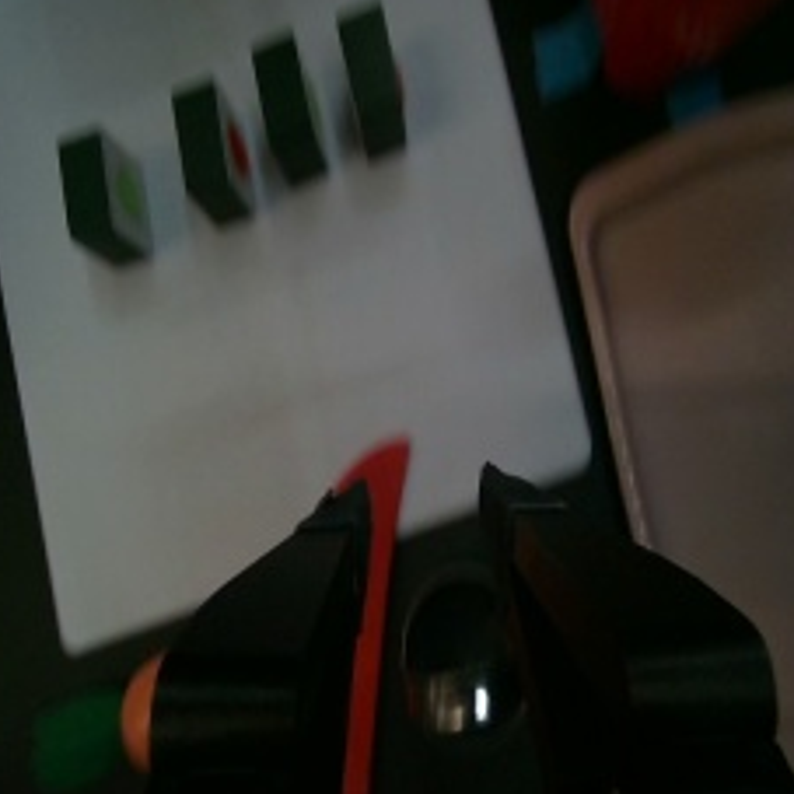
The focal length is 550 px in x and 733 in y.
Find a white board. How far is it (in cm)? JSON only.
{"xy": [187, 407], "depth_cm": 26.8}
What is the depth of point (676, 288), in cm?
25.0
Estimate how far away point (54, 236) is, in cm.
27.6
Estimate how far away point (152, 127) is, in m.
0.27
